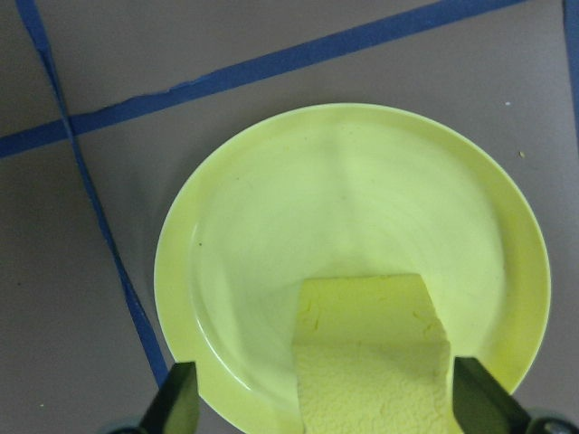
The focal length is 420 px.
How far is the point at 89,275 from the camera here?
242 millimetres

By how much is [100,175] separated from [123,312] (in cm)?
8.1

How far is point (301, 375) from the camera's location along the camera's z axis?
0.17 m

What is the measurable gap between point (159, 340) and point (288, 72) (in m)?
0.17

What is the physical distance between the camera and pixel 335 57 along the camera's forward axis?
195 mm

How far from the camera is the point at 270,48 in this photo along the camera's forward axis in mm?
198

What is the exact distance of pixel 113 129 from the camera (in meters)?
0.22

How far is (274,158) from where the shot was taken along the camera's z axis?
0.667 ft

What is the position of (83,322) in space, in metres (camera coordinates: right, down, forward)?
(-0.126, 0.064, 0.251)

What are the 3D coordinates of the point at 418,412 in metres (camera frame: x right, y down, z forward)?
(0.049, 0.078, 0.165)

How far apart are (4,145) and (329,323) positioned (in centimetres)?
19.8

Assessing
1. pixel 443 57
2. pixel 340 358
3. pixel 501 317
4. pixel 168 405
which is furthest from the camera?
pixel 501 317

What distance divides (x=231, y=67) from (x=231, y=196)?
0.205 ft

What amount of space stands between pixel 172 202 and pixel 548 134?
0.19 m

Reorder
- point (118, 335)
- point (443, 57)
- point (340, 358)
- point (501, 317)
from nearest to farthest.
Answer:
point (340, 358)
point (443, 57)
point (501, 317)
point (118, 335)

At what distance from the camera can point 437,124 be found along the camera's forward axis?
0.605 feet

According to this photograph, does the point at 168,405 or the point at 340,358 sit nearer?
the point at 168,405

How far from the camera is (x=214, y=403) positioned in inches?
9.06

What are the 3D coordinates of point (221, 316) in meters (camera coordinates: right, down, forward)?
(-0.040, 0.055, 0.230)

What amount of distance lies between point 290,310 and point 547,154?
0.15m

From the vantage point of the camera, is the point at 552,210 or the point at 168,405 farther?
the point at 552,210

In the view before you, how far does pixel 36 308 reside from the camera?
9.97 inches
